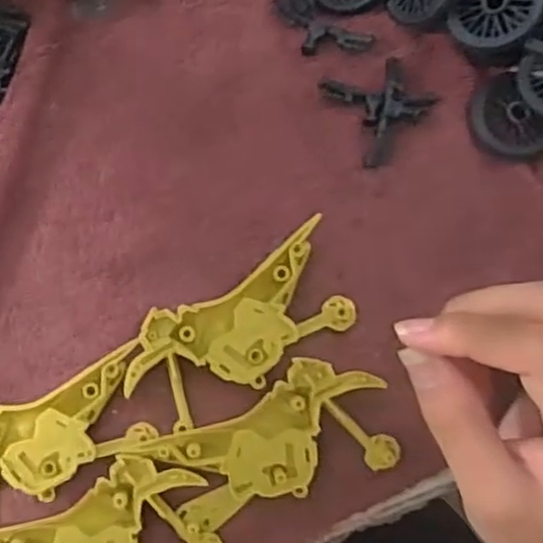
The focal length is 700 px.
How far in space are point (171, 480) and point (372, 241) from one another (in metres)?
0.13

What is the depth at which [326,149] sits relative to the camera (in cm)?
32.4

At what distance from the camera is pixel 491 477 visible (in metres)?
0.26

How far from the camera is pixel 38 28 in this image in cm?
30.8

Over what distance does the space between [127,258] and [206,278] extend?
37mm

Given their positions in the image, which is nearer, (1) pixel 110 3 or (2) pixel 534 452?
(2) pixel 534 452

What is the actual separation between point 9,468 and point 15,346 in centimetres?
5.2

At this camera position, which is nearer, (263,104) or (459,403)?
(459,403)

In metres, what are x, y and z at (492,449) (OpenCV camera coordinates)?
(0.074, 0.061, 0.260)

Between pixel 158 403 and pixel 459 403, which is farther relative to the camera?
pixel 158 403

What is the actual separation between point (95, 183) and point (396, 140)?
135 mm

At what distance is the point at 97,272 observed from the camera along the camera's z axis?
307 mm

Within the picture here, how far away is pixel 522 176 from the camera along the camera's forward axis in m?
0.33

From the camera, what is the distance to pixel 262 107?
32.2cm

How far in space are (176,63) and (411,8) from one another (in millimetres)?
106

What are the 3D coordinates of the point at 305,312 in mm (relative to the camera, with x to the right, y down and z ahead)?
(13, 18, 313)

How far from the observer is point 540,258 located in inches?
12.68

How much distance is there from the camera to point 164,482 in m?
0.29

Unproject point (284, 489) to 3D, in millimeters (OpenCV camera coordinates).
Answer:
(4, 90, 297)

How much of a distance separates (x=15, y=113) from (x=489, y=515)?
247mm

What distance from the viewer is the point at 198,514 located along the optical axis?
0.30m
